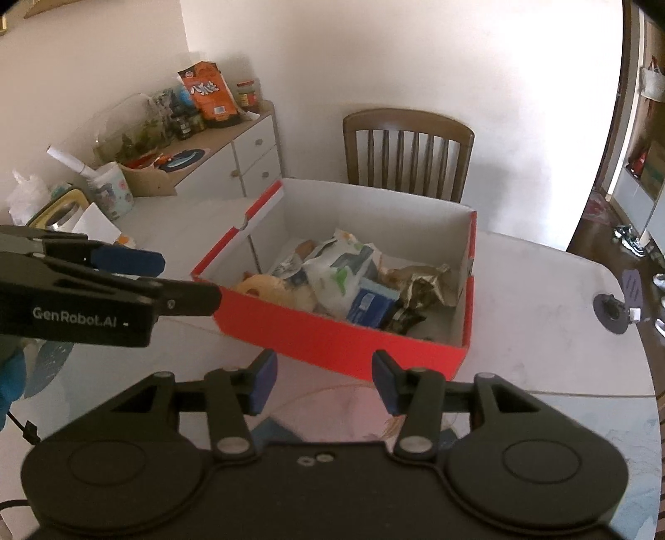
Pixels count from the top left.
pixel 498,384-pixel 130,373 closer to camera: Pixel 498,384.
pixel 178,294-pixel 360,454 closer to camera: Pixel 360,454.
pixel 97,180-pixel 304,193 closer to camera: Pixel 304,193.
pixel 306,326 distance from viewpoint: 276 mm.
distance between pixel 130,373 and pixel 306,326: 267 mm.
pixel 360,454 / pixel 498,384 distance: 50 mm.
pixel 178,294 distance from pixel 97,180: 670 mm.
